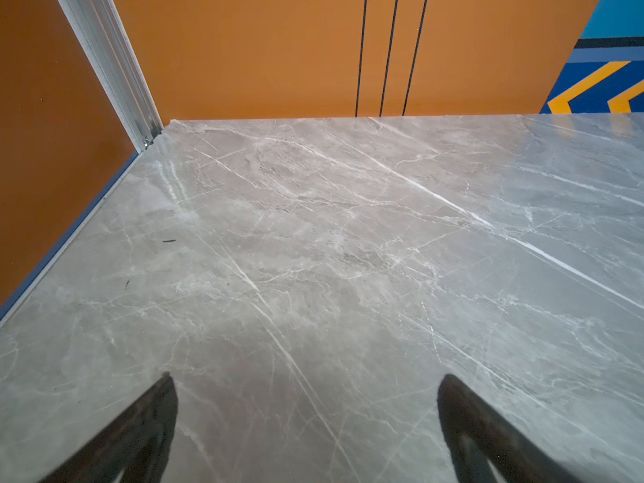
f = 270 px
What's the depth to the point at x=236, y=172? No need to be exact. The point at x=236, y=172 sits about 317mm away.
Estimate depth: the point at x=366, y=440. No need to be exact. 151mm or so.
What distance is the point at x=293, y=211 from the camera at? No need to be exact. It's 272mm away.
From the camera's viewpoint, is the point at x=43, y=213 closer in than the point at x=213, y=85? yes
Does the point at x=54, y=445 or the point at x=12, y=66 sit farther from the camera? The point at x=12, y=66 is further away.
